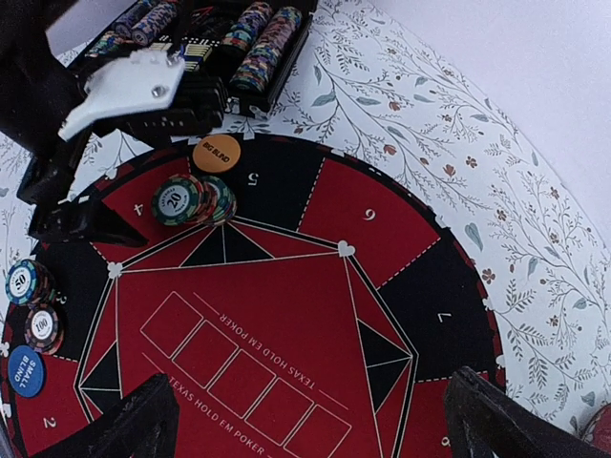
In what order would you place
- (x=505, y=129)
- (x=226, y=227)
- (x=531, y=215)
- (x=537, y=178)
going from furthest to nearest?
(x=505, y=129)
(x=537, y=178)
(x=531, y=215)
(x=226, y=227)

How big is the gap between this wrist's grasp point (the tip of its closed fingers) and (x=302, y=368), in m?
0.158

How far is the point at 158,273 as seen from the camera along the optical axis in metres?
0.258

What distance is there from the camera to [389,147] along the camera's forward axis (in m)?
0.345

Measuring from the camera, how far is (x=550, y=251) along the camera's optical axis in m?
0.316

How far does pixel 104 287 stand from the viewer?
245 mm

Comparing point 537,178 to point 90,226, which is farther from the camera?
point 537,178

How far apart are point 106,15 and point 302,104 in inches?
15.90

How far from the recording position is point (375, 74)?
39.9 cm

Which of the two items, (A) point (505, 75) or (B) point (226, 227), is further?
(A) point (505, 75)

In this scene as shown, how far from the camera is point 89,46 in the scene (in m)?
0.336

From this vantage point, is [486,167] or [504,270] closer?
[504,270]

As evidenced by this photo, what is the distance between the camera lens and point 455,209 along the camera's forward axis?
322 millimetres

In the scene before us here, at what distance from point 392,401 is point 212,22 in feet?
1.691

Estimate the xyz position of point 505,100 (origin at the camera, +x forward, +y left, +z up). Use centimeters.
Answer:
(39.8, -29.6, 18.8)

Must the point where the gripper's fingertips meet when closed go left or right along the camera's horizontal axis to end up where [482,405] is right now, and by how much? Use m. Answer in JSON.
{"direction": "right", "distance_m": 0.046}

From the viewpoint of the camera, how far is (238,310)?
0.833 feet

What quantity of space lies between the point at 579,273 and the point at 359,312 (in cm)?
30.4

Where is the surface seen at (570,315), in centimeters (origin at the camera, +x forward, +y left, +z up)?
(28.4, -30.8, -10.4)

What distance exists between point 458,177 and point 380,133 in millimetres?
104

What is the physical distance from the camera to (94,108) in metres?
0.139

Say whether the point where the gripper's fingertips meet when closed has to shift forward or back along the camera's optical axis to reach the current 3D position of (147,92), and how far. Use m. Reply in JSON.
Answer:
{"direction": "forward", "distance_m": 0.046}

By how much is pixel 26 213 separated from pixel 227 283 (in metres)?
0.249

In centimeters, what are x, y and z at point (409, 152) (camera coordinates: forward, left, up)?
(34.6, -11.4, 8.4)

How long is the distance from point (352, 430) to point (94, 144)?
0.388m

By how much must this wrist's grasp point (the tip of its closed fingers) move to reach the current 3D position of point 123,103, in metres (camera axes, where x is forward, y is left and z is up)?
(0.045, 0.094, 0.115)

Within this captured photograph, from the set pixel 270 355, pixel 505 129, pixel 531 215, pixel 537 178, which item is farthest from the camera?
pixel 505 129
